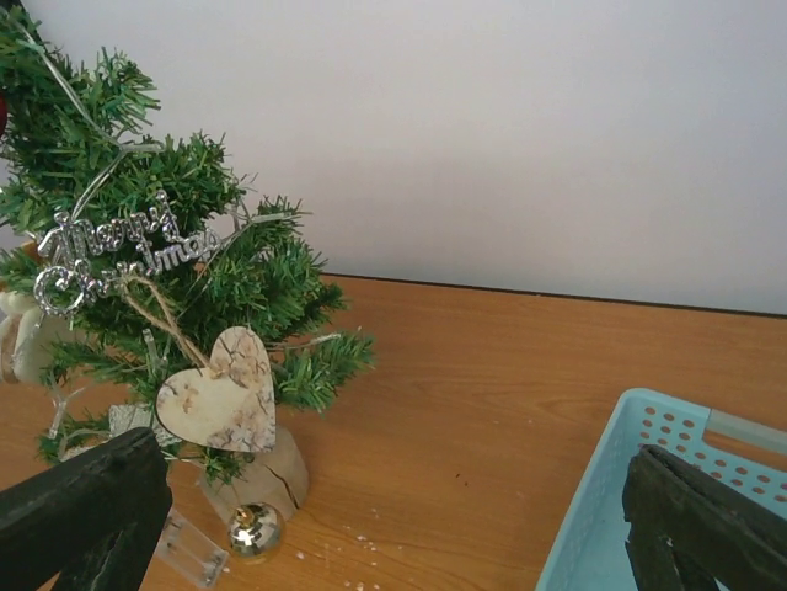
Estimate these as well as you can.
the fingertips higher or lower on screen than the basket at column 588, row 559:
higher
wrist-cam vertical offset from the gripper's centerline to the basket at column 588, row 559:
down: 30.1 cm
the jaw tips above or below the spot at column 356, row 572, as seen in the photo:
above
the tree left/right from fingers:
left: 12.0 cm
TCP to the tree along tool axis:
20.0 cm
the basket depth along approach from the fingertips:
17.7 cm
